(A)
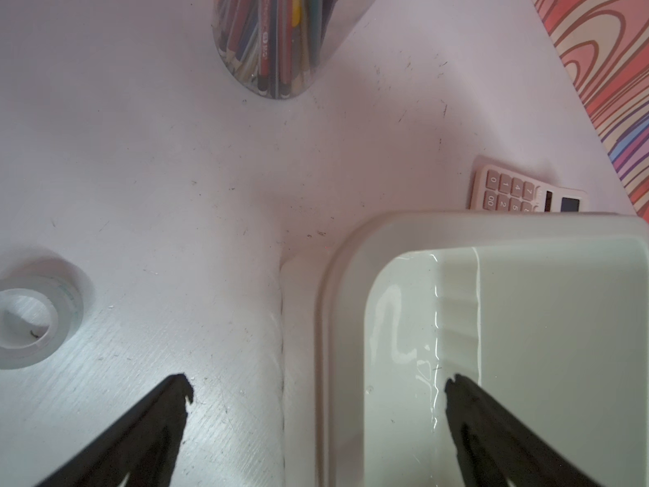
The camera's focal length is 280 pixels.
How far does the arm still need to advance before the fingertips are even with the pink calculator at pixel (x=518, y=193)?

9.2 inches

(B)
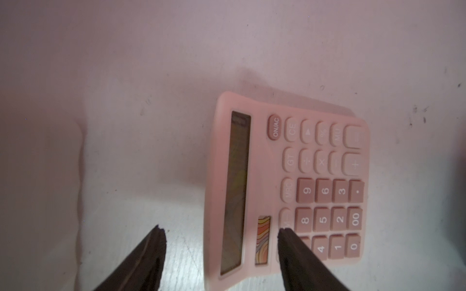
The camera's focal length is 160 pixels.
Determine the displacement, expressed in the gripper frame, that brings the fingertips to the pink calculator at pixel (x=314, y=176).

2.8 inches to the right / 0.4 inches up / 1.7 inches forward

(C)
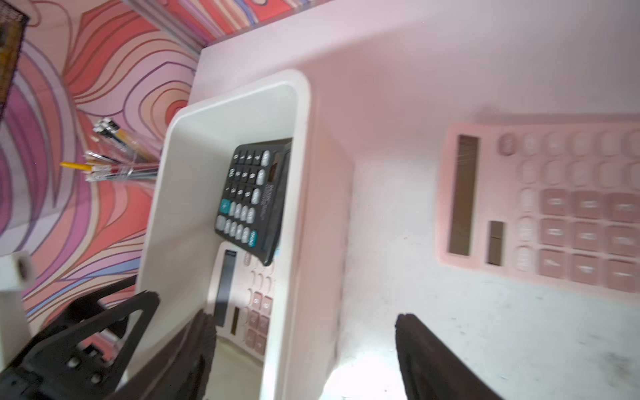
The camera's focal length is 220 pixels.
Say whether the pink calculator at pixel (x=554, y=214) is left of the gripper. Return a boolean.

false

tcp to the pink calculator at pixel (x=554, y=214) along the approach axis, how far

3.5 inches

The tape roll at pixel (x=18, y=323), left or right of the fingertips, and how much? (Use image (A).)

6.8 inches to the left

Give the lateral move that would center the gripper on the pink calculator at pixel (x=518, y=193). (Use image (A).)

9.0 inches to the right

